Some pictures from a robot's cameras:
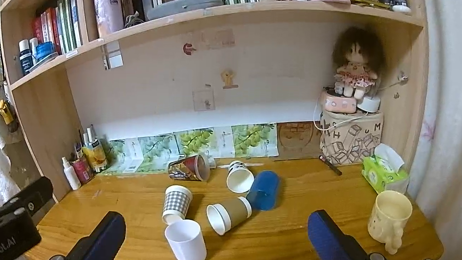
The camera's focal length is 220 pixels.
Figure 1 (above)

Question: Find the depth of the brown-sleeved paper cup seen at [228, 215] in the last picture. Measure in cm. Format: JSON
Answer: {"result_cm": 44.0}

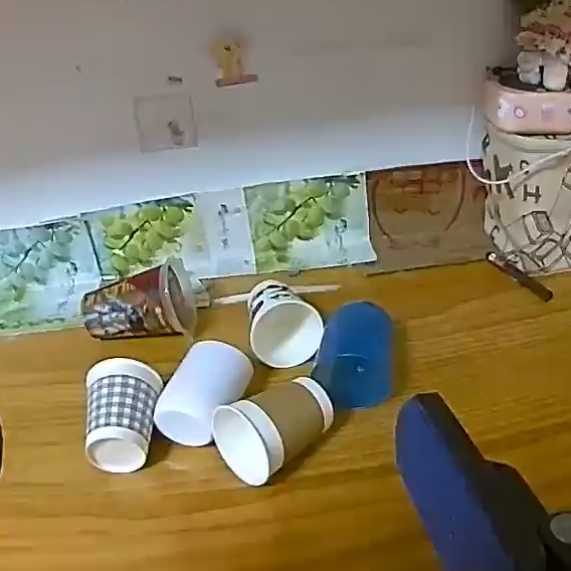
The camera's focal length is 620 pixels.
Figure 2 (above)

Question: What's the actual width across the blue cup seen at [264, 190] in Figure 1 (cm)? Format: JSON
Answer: {"result_cm": 7.4}

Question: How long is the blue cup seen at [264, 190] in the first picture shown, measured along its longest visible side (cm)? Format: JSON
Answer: {"result_cm": 10.6}

